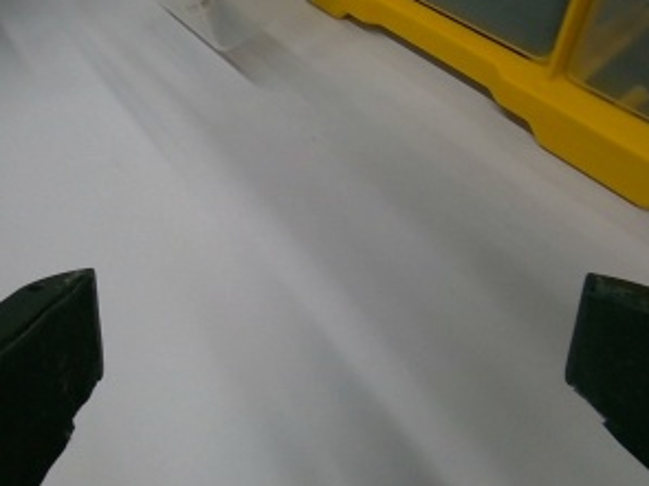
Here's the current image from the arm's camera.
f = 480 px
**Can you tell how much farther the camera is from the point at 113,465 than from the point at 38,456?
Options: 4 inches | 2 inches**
4 inches

